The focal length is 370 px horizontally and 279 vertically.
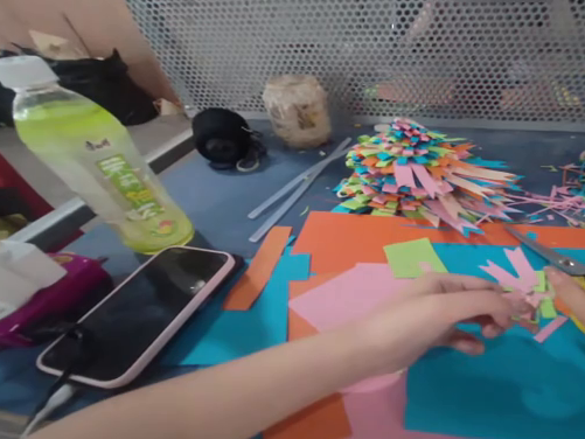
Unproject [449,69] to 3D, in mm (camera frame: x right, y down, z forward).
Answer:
(255, -324, 575)

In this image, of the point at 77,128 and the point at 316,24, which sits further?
the point at 316,24

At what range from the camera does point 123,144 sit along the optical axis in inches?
12.94

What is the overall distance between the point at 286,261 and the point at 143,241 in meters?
0.14

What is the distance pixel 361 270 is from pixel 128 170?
223 mm

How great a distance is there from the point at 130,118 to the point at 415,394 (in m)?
3.14

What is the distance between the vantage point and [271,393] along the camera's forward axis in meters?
0.19

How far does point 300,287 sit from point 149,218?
0.529 ft

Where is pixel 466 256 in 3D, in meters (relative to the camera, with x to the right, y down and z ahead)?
(0.161, 0.045, 0.313)

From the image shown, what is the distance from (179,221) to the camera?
0.39m

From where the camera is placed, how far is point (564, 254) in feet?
0.95

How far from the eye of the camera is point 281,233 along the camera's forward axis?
395mm

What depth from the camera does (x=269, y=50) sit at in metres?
0.61

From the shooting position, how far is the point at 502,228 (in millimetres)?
334

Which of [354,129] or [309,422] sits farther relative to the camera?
[354,129]

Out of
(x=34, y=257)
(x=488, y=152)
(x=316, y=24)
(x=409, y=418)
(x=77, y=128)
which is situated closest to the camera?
(x=409, y=418)

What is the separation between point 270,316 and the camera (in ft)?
0.98

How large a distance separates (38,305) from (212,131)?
1.088 ft

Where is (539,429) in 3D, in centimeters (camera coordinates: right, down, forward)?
(14.1, 16.2, 17.8)

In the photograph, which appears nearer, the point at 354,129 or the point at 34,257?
the point at 34,257

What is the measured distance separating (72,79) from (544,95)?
2973 millimetres

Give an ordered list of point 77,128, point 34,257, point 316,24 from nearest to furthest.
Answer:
point 77,128 → point 34,257 → point 316,24

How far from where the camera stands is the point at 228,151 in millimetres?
532
